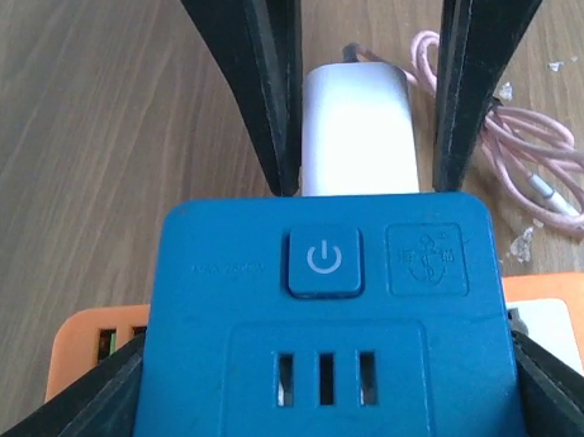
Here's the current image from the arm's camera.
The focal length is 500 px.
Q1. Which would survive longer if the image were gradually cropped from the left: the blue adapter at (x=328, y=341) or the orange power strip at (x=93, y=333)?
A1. The blue adapter

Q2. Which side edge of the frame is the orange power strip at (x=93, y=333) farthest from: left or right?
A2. Right

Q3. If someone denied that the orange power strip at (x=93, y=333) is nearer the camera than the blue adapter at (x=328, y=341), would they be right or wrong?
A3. Right

